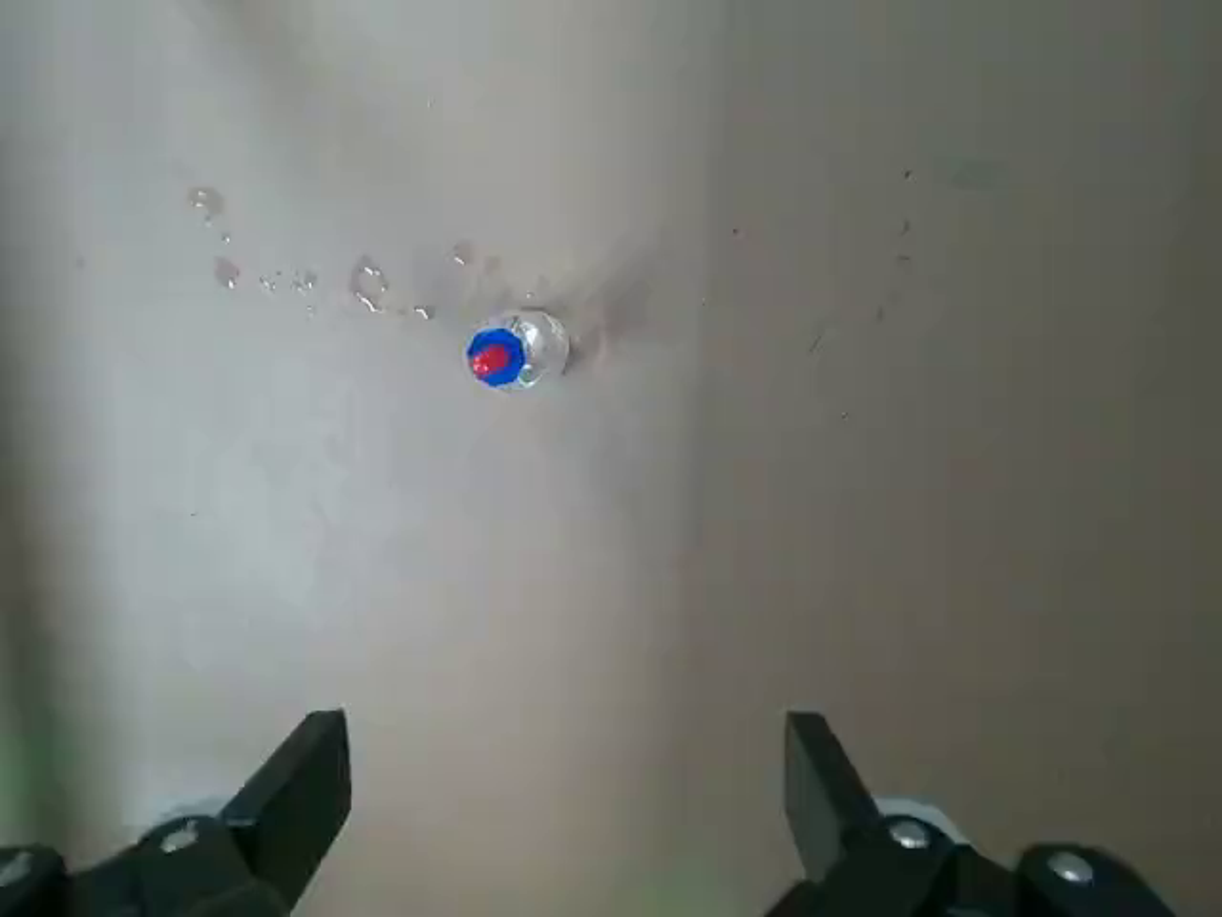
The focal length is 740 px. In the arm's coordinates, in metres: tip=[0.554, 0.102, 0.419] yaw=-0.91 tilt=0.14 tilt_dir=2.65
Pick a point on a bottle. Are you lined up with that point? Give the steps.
Bottle: at (520, 348)
Where the gripper would land: (675, 439)
Error right in the picture ~ -0.091 m
Error up in the picture ~ 0.071 m
Picture right, in the arm's axes = (cos(yaw), sin(yaw)) = (cos(-0.91), sin(-0.91)) = (0.614, -0.790)
Picture up, in the arm's axes = (-sin(yaw), cos(yaw)) = (0.790, 0.614)
Move = error right * picture right + error up * picture up = -0.091 * (0.614, -0.790) + 0.071 * (0.790, 0.614) = (0.000, 0.115) m
Target = tip + move = (0.554, 0.102) + (0.000, 0.115) = (0.554, 0.217) m
Distance to move = sqrt(0.000**2 + 0.115**2) = 0.115 m
Lined up (within 0.02 m)? 0.115 >= 0.02, so no
